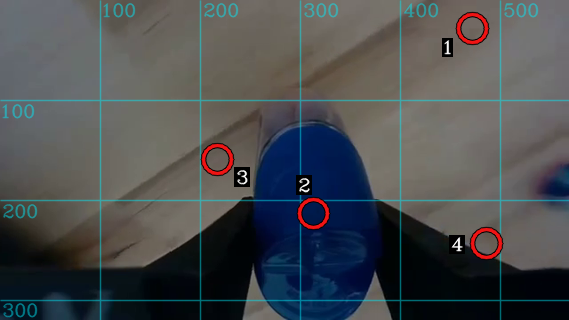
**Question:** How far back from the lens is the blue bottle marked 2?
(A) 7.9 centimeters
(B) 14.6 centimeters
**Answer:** A

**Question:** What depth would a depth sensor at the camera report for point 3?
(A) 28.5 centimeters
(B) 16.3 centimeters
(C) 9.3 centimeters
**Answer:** B

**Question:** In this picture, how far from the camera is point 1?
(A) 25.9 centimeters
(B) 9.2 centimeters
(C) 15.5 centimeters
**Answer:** C

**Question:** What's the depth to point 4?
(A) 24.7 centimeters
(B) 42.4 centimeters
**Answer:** A

